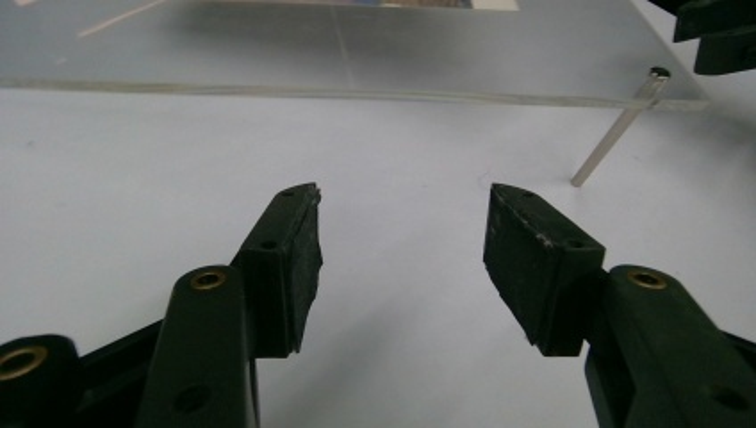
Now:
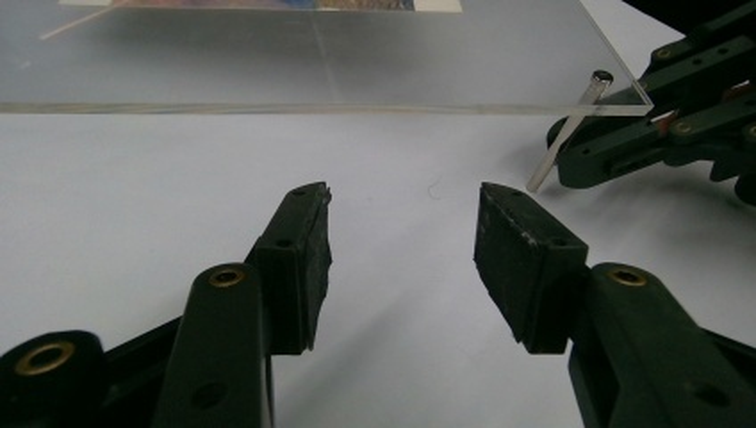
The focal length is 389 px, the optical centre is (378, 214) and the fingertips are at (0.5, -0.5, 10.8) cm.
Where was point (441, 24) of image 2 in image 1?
[496, 21]
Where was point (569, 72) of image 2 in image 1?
[624, 68]
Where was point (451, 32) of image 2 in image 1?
[506, 30]
